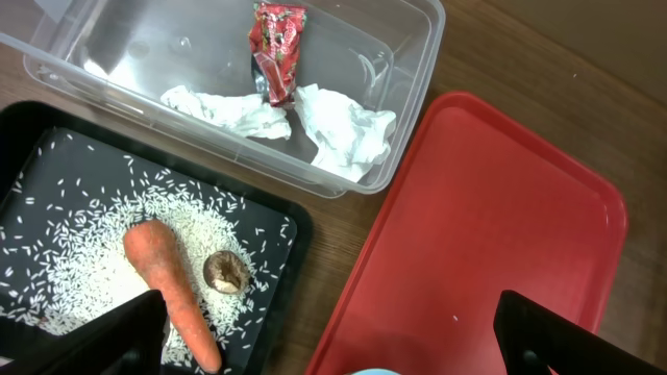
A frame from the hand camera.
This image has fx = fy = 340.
What distance is the black tray located at (33, 123) from the camera at? Use inches.
11.4

Along the approach direction, how far must the gripper still advance to reach the carrot located at (149, 241)? Use inches.
6.2

quick check: the black tray located at (33, 123) left or right of the tool tip
left

how far is the carrot located at (149, 241) off the gripper centerline, left or right? Use inches. Count right as positive.
-6.0

